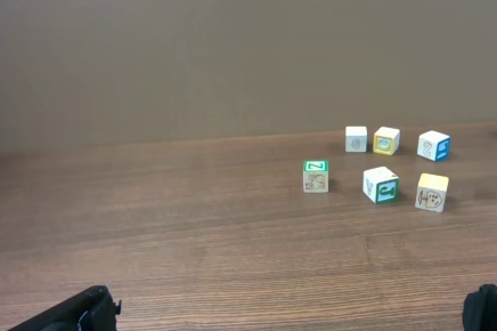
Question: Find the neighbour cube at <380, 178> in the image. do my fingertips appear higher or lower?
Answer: lower

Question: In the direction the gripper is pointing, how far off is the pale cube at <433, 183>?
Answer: ~11.6 inches

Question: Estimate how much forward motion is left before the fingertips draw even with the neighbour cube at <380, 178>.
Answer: ~12.3 inches

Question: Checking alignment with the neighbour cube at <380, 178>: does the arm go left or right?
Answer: right

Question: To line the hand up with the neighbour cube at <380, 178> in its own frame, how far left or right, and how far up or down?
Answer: right 3.8 inches, down 4.7 inches

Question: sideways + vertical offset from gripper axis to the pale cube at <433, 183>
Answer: right 6.1 inches, down 4.6 inches

